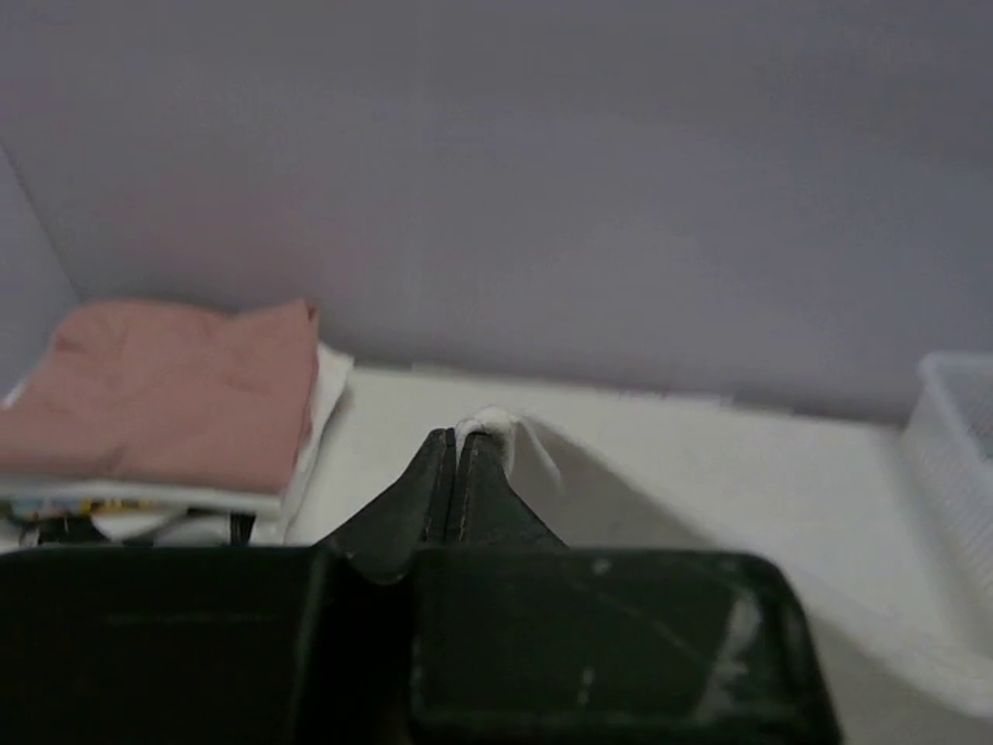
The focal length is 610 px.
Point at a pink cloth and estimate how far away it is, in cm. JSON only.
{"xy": [149, 391], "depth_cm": 52.5}
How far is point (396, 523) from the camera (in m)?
0.088
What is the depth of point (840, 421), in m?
0.743
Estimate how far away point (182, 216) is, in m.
0.595
